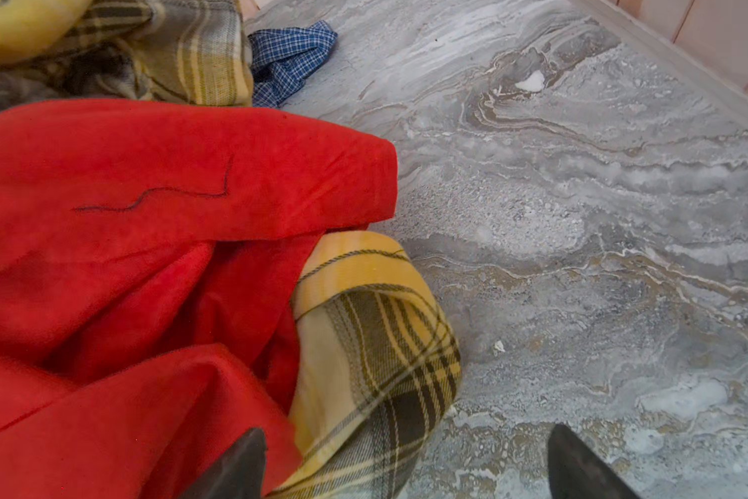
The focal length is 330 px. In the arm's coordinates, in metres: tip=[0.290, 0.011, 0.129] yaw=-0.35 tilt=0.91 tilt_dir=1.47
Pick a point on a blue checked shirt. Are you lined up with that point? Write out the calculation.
Blue checked shirt: at (291, 56)
Spot straight below the gripper: (461, 425)
Offset right in the picture ~ -0.143 m
Offset up in the picture ~ 0.312 m
Picture right, in the arm's axes = (cos(yaw), sin(yaw)) = (cos(-0.35), sin(-0.35)) = (0.939, -0.343)
Picture up, in the arm's axes = (-sin(yaw), cos(yaw)) = (0.343, 0.939)
Move = offset right * picture right + offset up * picture up = -0.143 * (0.939, -0.343) + 0.312 * (0.343, 0.939) = (-0.027, 0.342) m
Target = tip + move = (0.290, 0.011) + (-0.027, 0.342) = (0.263, 0.353) m
Length of the move = sqrt((-0.027)**2 + 0.342**2) = 0.343 m
Lined up (within 0.02 m)? 0.343 >= 0.02, so no
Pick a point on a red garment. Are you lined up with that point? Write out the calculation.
Red garment: at (131, 194)
Spot straight below the gripper: (461, 425)
Offset right in the picture ~ -0.090 m
Offset up in the picture ~ 0.075 m
Picture right, in the arm's axes = (cos(yaw), sin(yaw)) = (cos(-0.35), sin(-0.35)) = (0.939, -0.343)
Picture up, in the arm's axes = (-sin(yaw), cos(yaw)) = (0.343, 0.939)
Move = offset right * picture right + offset up * picture up = -0.090 * (0.939, -0.343) + 0.075 * (0.343, 0.939) = (-0.059, 0.101) m
Target = tip + move = (0.290, 0.011) + (-0.059, 0.101) = (0.231, 0.112) m
Length of the move = sqrt((-0.059)**2 + 0.101**2) = 0.117 m
Lined up (within 0.02 m)? 0.117 >= 0.02, so no
